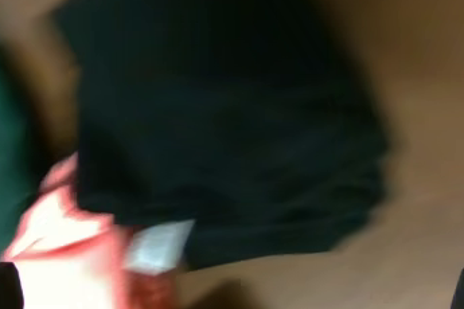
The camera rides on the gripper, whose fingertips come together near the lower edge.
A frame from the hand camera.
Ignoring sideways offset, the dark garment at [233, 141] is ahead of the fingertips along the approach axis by 12.7 centimetres.
